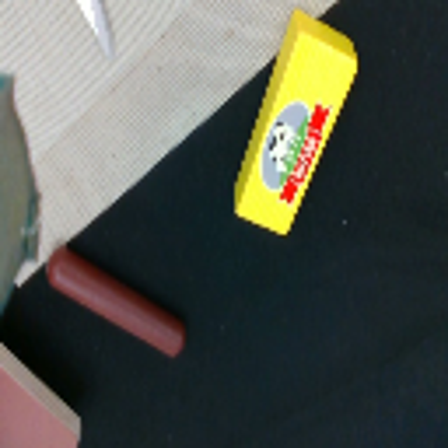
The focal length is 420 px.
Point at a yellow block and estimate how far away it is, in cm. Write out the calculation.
Position in the image: (316, 64)
Opposite edges: (261, 112), (327, 136)
Apparent size = √((327 − 261)² + (136 − 112)²) = 70 px
Physical size ≈ 3.7 cm
Depth = focal length × physical size / apparent size = 420 × 3.7 / 70 = 22.2 cm
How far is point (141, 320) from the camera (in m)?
0.305
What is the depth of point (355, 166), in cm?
26.3
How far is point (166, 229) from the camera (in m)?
0.284
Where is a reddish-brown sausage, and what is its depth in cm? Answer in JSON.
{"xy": [71, 274], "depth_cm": 28.9}
